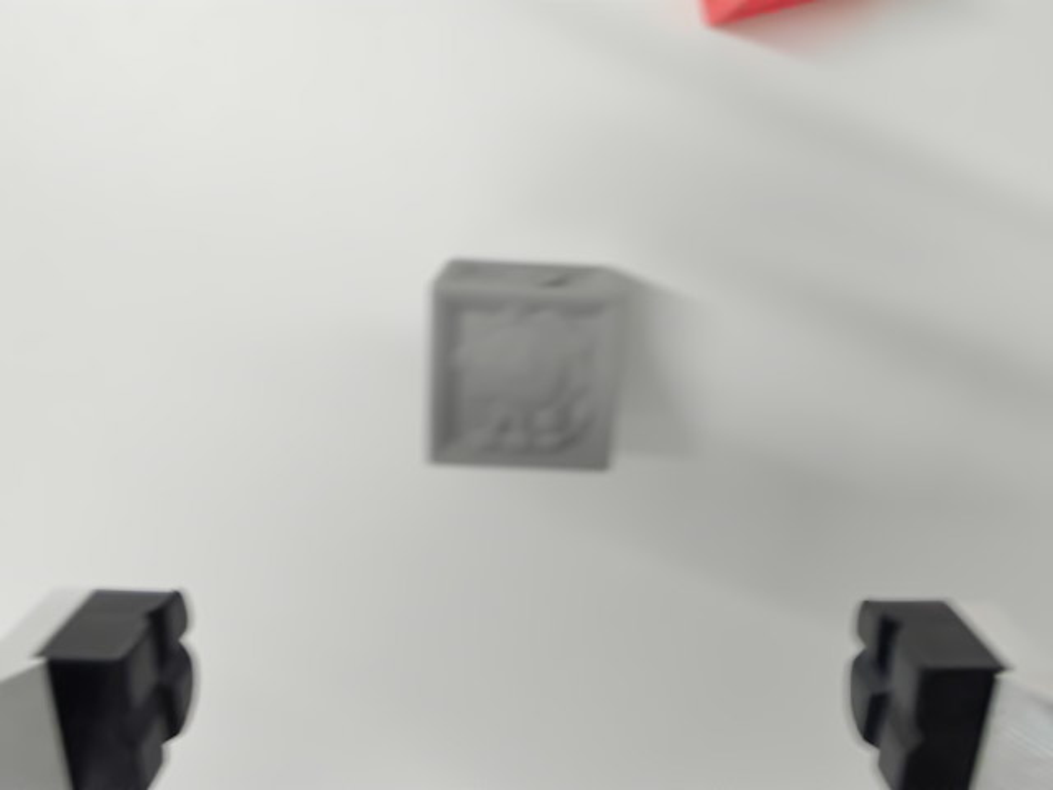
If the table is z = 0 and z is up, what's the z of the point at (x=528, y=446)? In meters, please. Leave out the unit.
0.050
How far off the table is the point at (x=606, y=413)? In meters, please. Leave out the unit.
0.049
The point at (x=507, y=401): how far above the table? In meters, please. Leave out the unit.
0.050
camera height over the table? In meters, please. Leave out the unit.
0.276
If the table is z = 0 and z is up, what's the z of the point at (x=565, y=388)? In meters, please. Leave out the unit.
0.050
